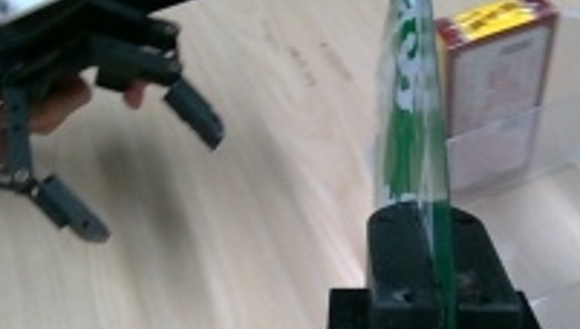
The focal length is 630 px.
Measured in 3D, the distance from the spot at pixel (512, 96) to the spot at pixel (79, 313) is 27.6 centimetres.
Measured in 3D, the distance from the spot at pixel (128, 318) to the spot at pixel (333, 157) is 16.4 centimetres.
When the spot at pixel (108, 36) and the spot at pixel (290, 122) are compared by distance to the camera, the closer is the spot at pixel (108, 36).
The picture puts the spot at pixel (128, 318) at a depth of 36.9 centimetres.
For the spot at pixel (353, 264) versus the spot at pixel (333, 157), the deeper object is the spot at pixel (333, 157).
Of the spot at pixel (79, 313) and the spot at pixel (512, 96), the more distant from the viewpoint is the spot at pixel (79, 313).
The spot at pixel (108, 36) lies at a distance from the spot at pixel (290, 122) of about 14.6 centimetres.
